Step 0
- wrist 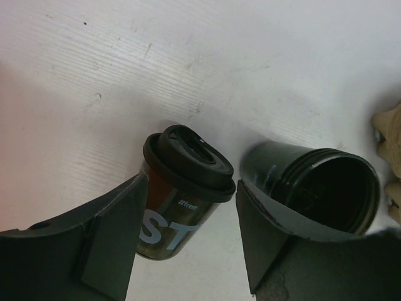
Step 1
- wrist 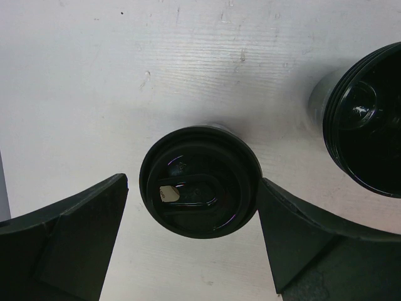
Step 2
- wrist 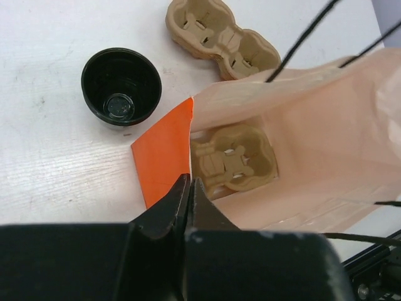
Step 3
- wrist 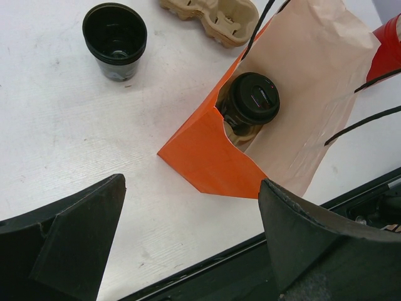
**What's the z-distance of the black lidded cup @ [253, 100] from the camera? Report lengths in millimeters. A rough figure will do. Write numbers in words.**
three hundred eighty-six millimetres

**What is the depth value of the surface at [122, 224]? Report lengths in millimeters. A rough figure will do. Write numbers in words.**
four hundred sixteen millimetres

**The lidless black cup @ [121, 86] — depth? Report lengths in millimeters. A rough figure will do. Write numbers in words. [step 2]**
three hundred fifty-four millimetres

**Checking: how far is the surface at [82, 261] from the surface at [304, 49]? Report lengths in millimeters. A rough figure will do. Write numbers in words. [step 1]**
two hundred thirty-nine millimetres

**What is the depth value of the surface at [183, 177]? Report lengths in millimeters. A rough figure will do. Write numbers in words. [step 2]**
one hundred forty millimetres

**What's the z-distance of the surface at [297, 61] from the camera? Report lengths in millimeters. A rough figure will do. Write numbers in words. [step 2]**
five hundred thirty-four millimetres

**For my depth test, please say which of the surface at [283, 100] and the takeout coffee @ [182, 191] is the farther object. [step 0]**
the surface at [283, 100]

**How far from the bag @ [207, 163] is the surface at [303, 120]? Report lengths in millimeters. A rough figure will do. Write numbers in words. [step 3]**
one hundred forty-four millimetres

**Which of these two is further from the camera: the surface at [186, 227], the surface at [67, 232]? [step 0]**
the surface at [186, 227]

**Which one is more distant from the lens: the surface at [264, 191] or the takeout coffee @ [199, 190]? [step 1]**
the takeout coffee @ [199, 190]

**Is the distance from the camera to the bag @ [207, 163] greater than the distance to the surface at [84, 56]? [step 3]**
no

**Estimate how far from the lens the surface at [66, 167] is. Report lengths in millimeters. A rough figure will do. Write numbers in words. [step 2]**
three hundred forty-seven millimetres

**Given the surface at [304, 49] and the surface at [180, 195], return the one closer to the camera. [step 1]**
the surface at [180, 195]

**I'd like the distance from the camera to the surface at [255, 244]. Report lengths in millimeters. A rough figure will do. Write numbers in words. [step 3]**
four hundred seventy-three millimetres

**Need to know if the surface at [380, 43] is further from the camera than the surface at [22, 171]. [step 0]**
yes

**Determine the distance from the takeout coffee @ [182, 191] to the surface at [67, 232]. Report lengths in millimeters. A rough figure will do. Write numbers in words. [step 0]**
one hundred twenty-two millimetres

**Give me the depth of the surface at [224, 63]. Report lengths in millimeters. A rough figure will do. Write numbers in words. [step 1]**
two hundred forty-one millimetres

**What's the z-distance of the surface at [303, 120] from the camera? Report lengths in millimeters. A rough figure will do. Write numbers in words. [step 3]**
three hundred twenty-five millimetres

